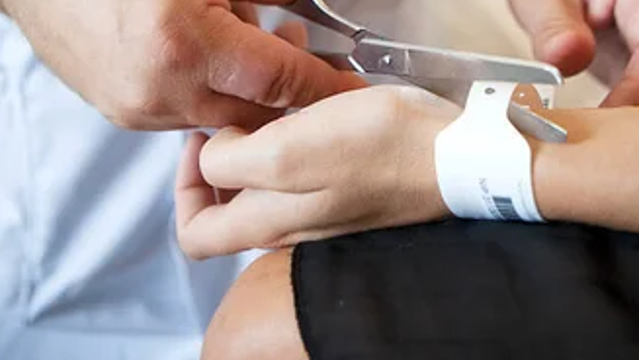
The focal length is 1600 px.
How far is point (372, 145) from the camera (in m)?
0.642
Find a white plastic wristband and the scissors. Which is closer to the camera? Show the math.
White plastic wristband: pixel (485, 159), depth ≈ 63.0 cm
Scissors: pixel (421, 57), depth ≈ 69.6 cm
Depths: 63.0 < 69.6
Closer to the camera: white plastic wristband
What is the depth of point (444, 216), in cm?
65.8
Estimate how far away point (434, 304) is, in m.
0.606
